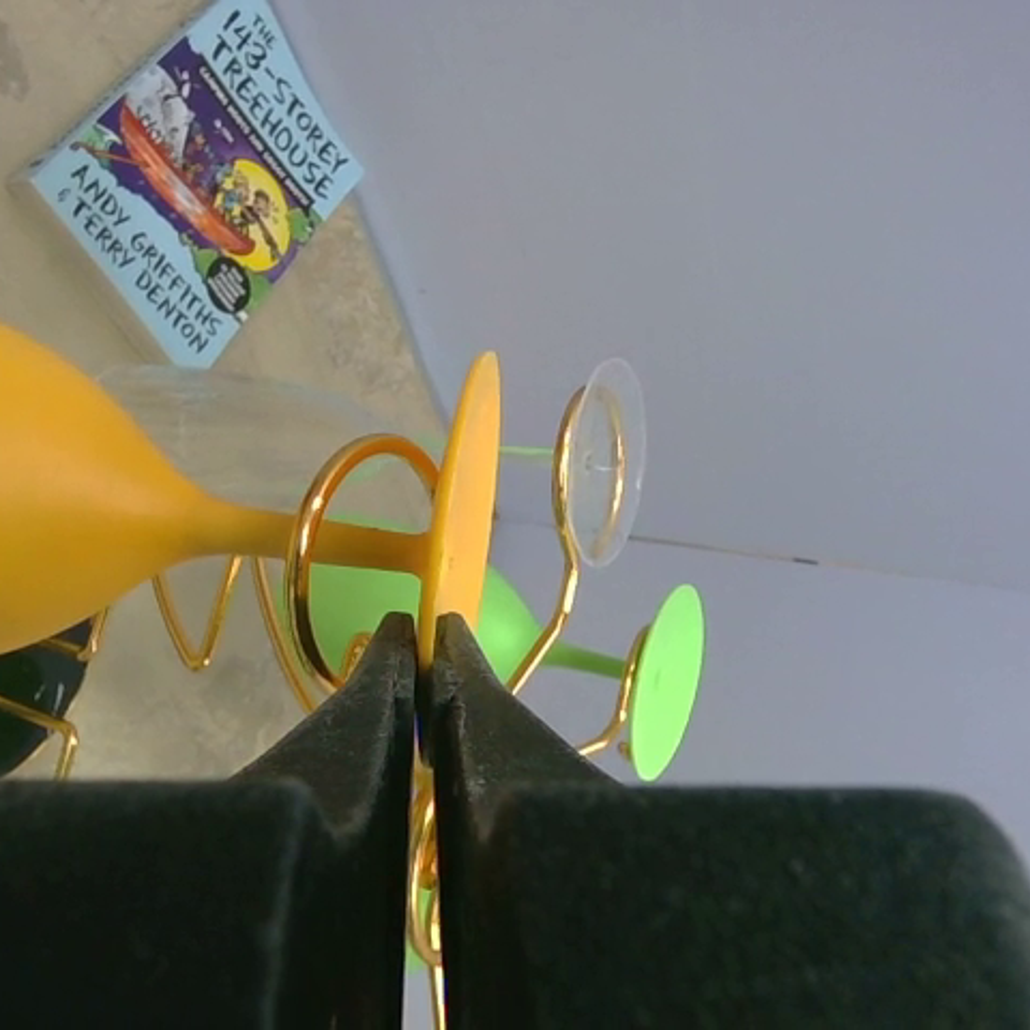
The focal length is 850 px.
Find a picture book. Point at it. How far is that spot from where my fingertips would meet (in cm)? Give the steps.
Where the fingertips would meet: pixel (422, 616), depth ≈ 15.0 cm
Picture book: pixel (207, 170), depth ≈ 45.9 cm
Ahead = object depth - fingertip depth = 45.9 - 15.0 = 30.9 cm
Right of the fingertips ≈ -12.0 cm
Down from the fingertips ≈ -21.1 cm
Distance = √(ahead² + right² + down²) = √(30.9² + (-12.0)² + (-21.1)²) = 39.3 cm
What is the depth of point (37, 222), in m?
0.40
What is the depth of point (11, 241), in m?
0.39
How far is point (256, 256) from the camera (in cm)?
49.4
